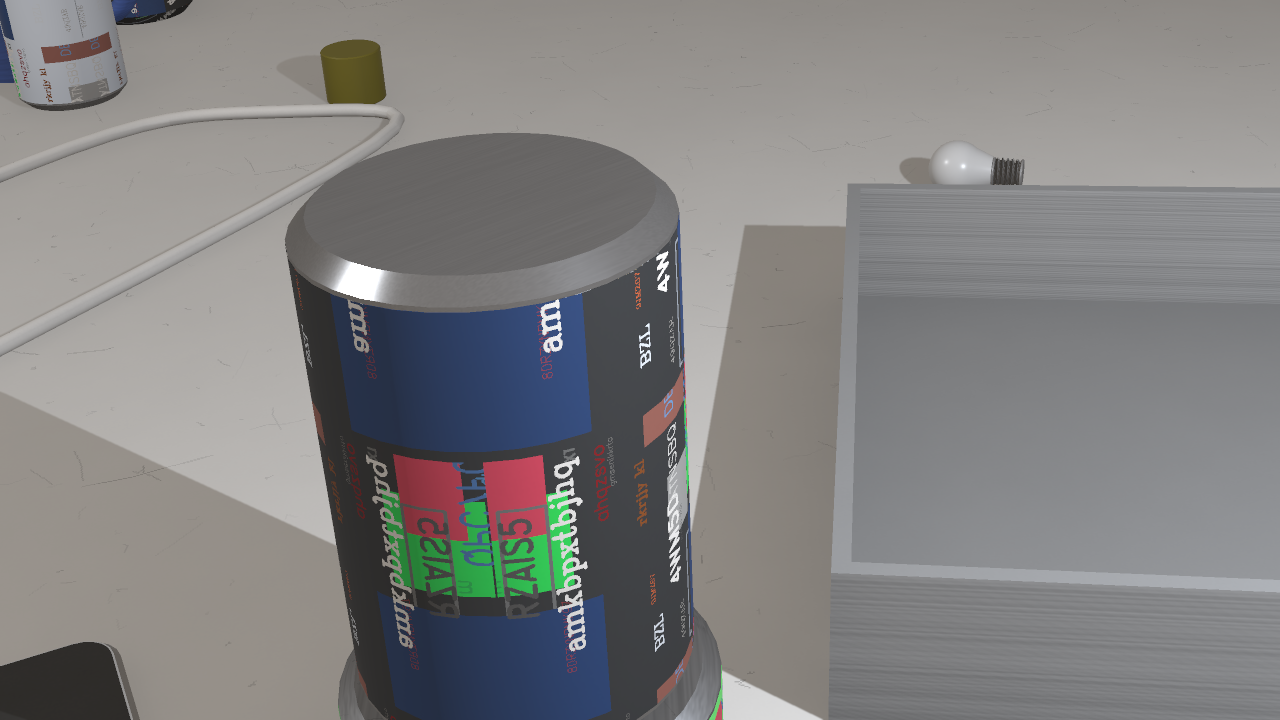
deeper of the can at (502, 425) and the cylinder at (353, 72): cylinder
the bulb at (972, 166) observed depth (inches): 24.7
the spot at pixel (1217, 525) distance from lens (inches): 17.1
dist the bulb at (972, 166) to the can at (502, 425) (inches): 15.4
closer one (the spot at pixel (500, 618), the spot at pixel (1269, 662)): spot at pixel (500, 618)
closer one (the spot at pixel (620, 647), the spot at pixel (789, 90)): spot at pixel (620, 647)
